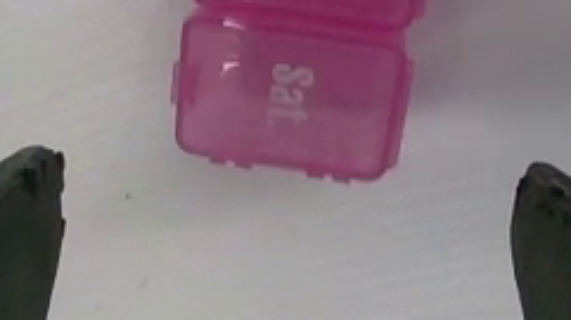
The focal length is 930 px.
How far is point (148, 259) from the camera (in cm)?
20.2
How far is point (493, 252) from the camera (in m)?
0.192
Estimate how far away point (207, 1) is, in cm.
15.4
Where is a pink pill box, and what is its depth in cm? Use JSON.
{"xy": [273, 93], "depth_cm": 15.9}
